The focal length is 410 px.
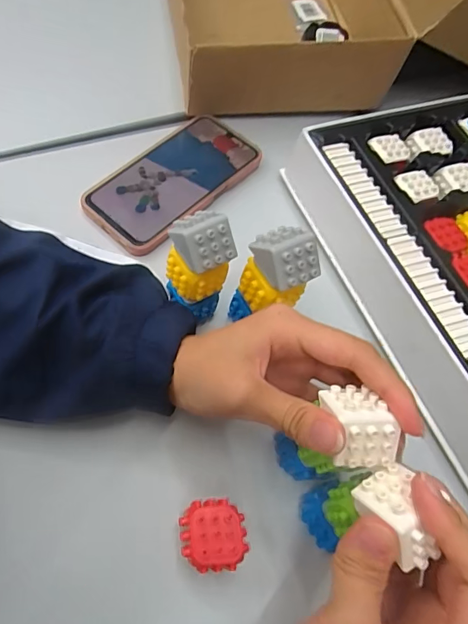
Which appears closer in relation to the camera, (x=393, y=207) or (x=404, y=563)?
(x=404, y=563)

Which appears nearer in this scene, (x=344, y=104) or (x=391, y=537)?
(x=391, y=537)

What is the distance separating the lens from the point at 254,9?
24.17 inches

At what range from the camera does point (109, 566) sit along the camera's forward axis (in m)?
0.241

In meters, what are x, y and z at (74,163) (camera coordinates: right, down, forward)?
(-0.169, -0.153, 0.405)

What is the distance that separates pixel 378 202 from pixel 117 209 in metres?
0.211

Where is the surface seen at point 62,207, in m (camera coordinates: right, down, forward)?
(-0.198, -0.118, 0.440)

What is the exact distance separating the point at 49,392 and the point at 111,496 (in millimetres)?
81

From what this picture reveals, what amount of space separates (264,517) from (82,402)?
140 millimetres

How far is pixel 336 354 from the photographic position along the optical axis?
0.725 ft

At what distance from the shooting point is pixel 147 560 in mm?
247

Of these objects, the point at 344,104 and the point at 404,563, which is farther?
the point at 344,104

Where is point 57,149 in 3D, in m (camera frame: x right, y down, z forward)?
(-0.178, -0.160, 0.385)

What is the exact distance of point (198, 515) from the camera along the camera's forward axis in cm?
23.5

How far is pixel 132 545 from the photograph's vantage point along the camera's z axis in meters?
0.249

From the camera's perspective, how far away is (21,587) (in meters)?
0.225

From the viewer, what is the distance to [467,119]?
422 mm

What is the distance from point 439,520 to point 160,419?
0.548 ft

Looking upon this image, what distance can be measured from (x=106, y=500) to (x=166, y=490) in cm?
4.0

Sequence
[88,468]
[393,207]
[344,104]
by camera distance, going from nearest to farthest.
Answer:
[88,468]
[393,207]
[344,104]

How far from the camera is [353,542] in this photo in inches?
7.71

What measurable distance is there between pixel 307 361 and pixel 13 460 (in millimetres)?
200

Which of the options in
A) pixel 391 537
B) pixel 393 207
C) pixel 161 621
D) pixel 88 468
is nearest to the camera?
pixel 391 537
